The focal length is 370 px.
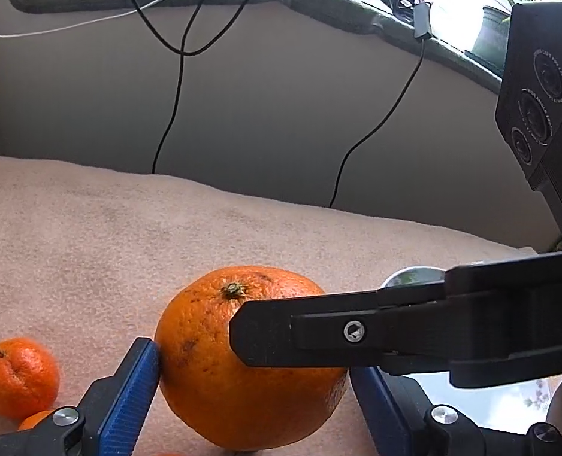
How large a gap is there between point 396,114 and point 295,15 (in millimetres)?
185

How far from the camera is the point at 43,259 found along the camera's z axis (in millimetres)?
202

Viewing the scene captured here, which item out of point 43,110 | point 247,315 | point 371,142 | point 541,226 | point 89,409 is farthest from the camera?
point 541,226

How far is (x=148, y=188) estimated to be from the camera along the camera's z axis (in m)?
0.287

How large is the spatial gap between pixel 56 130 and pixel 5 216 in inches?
8.62

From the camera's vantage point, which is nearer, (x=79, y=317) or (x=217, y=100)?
(x=79, y=317)

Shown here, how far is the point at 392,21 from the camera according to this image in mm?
383

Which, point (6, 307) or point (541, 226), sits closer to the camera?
point (6, 307)

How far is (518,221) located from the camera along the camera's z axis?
2.154ft

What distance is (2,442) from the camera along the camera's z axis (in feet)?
0.190

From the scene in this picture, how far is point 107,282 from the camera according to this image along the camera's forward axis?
20.9cm

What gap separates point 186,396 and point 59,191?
0.221 m

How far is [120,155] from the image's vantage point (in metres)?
0.420

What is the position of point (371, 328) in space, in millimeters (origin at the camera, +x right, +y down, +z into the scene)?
(19, 21, 75)

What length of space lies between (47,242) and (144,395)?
6.74 inches

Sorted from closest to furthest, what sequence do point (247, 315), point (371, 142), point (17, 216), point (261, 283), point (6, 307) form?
point (247, 315), point (261, 283), point (6, 307), point (17, 216), point (371, 142)

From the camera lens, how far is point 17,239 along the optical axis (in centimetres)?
20.4

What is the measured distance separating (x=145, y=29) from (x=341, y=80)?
0.231 metres

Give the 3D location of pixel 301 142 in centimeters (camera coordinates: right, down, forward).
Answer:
(2.7, -10.7, 45.5)

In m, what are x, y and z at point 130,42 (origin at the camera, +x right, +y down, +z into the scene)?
(-0.158, -0.204, 0.340)

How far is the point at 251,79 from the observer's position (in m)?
0.394

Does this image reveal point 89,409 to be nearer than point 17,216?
Yes

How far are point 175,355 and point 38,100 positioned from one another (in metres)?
0.408
